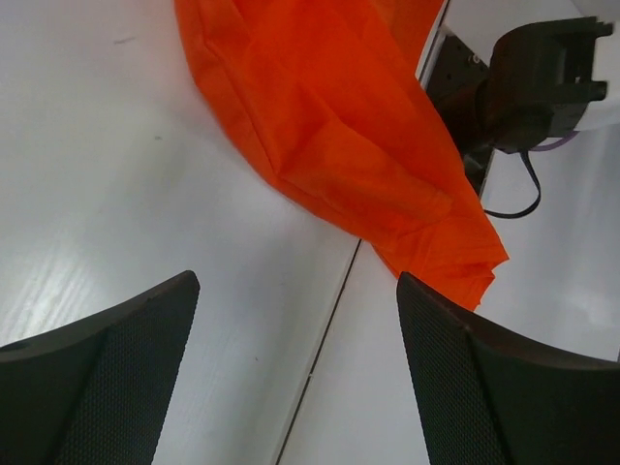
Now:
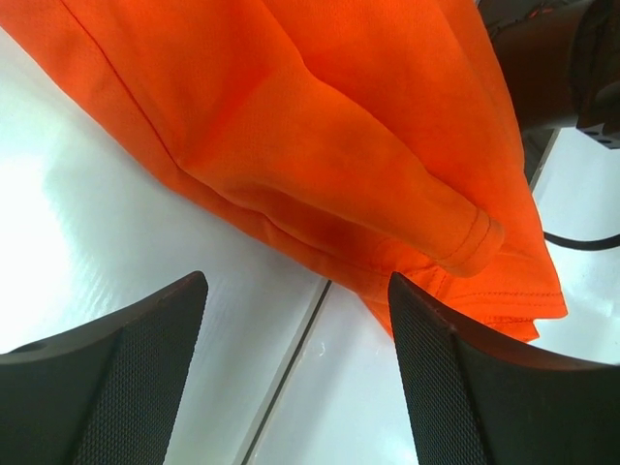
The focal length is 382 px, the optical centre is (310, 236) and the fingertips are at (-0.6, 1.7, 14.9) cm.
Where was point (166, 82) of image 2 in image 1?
[274, 134]
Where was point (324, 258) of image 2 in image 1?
[356, 223]
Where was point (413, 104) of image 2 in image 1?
[395, 137]
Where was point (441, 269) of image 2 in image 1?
[424, 231]
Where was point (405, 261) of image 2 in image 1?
[402, 226]
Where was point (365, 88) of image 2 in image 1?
[370, 130]
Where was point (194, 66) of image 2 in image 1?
[286, 125]
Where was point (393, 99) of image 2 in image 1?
[385, 135]
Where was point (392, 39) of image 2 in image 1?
[381, 105]
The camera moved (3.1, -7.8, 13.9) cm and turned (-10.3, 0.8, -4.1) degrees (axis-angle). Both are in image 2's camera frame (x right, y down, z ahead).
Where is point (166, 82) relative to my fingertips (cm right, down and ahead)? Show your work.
Match in image 1: (274, 134)
Lens distortion: small
Without the rotation = (274, 134) rotated by (10.3, -0.8, 4.1) degrees = (276, 53)
Disparity in x = 276 - 166 = 110 px
Pixels from centre = 276 - 310 = -34 px
Depth = (focal length · move right - pixels from centre · move ahead) / disparity = (382 · 3.1 - (-34) · 13.9) / 110 = (1184.2 - (-472.6)) / 110 = 1656.8 / 110 = 15.1 cm
Right of the camera = (x - centre x) · depth / focal length = (166 - 310) · 15.1 / 382 = -5.7 cm
Down from the camera = (y - centre y) · depth / focal length = (82 - 236) · 15.1 / 382 = -6.1 cm
Offset = (right, down, depth) - fingertips = (-5.7, -6.1, 15.1) - (-0.6, 1.7, 14.9) = (-5.1, -7.8, 0.2) cm
Between the fingers? no
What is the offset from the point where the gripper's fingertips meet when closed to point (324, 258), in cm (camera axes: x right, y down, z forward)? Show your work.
Match in image 1: (356, 223)
Lens distortion: small
Without the rotation = (356, 223) rotated by (10.3, -0.8, 4.1) degrees = (355, 156)
Disparity in y = 156 - 258 = -102 px
Pixels from centre = 156 - 236 = -80 px
Depth = (focal length · move down - pixels from centre · move ahead) / disparity = (382 · (-7.8) - (-80) · 13.9) / (-102) = (-2979.6 - (-1112)) / (-102) = -1867.6 / (-102) = 18.3 cm
Right of the camera = (x - centre x) · depth / focal length = (324 - 310) · 18.3 / 382 = 0.7 cm
Down from the camera = (y - centre y) · depth / focal length = (258 - 236) · 18.3 / 382 = 1.1 cm
Offset = (right, down, depth) - fingertips = (0.7, 1.1, 18.3) - (-0.6, 1.7, 14.9) = (1.3, -0.6, 3.4) cm
Between the fingers? no
